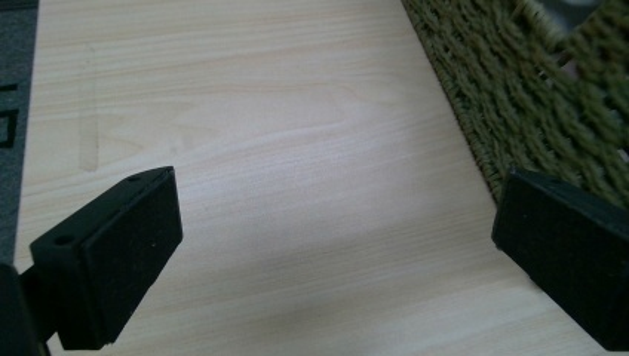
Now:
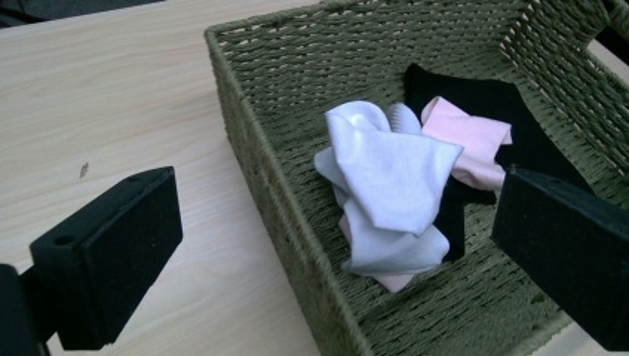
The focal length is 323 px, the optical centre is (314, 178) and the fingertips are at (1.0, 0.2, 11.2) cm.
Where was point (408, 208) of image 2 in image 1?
out of view
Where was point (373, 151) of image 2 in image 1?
out of view
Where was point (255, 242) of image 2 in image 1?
[414, 74]
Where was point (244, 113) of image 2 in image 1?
out of view
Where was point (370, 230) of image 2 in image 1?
out of view
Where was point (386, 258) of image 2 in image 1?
out of view
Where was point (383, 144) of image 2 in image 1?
out of view
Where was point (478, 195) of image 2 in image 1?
out of view
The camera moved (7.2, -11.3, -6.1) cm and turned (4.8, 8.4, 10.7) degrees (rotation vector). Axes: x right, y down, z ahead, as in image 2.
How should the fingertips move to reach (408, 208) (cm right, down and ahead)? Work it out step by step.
In image 1: out of view, so can't triangulate
Estimated depth ~ 21.0 cm
Right of the camera = (x - centre x) * depth / focal length = (408 - 314) * 21.0 / 323 = 6.1 cm
Down from the camera = (y - centre y) * depth / focal length = (208 - 178) * 21.0 / 323 = 2.0 cm
From the fingertips = (right, down, depth) - fingertips = (6.1, 2.0, 21.0) - (1.0, 0.2, 11.2) = (5.1, 1.8, 9.8) cm
Between the fingers? no
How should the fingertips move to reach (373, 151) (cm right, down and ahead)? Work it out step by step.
In image 1: out of view, so can't triangulate
Estimated depth ~ 22.9 cm
Right of the camera = (x - centre x) * depth / focal length = (373 - 314) * 22.9 / 323 = 4.2 cm
Down from the camera = (y - centre y) * depth / focal length = (151 - 178) * 22.9 / 323 = -1.9 cm
From the fingertips = (right, down, depth) - fingertips = (4.2, -1.9, 22.9) - (1.0, 0.2, 11.2) = (3.2, -2.1, 11.7) cm
Between the fingers? no
